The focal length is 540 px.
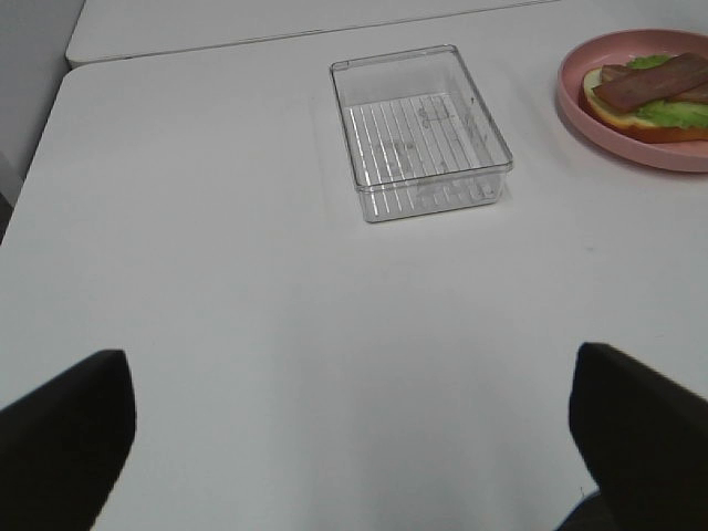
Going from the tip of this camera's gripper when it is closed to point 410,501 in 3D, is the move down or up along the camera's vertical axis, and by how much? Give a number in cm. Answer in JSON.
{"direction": "down", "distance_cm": 12.6}

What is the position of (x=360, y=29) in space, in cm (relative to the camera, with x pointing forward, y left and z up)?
(69.8, -1.0, 27.0)

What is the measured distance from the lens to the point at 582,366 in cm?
11.7

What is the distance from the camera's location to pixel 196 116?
0.603m

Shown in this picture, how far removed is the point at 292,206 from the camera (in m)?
0.505

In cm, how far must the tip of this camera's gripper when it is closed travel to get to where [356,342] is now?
29.0

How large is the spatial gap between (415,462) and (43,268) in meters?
0.352

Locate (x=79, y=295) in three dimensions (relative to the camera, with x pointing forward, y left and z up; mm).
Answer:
(453, 225, -45)

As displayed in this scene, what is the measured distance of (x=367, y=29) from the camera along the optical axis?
27.42 inches

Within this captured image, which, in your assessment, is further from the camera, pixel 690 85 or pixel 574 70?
pixel 574 70

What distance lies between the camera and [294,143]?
0.564m

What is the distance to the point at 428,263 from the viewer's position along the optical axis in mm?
451

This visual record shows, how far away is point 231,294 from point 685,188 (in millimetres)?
403

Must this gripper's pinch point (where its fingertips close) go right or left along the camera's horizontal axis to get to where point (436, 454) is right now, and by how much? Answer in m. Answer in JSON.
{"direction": "right", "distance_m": 0.054}

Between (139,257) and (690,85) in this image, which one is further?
(690,85)

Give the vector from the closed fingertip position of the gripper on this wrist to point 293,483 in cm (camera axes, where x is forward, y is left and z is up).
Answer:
(22.4, 3.7, -12.1)

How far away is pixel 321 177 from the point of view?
527mm

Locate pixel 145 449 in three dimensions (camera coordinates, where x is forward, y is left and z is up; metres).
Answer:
(0.366, 0.137, -0.139)

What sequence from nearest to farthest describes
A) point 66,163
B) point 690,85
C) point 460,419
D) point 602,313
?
point 460,419
point 602,313
point 690,85
point 66,163

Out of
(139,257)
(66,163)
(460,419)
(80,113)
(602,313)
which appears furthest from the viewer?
(80,113)

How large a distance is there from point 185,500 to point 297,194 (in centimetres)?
27.3

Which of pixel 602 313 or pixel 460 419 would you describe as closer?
pixel 460 419

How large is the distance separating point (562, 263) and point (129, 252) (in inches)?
14.41

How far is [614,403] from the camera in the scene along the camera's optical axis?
0.104 m

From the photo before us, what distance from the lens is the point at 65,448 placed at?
0.094 metres

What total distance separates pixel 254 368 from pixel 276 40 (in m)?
0.458

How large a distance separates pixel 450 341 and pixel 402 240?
104 mm
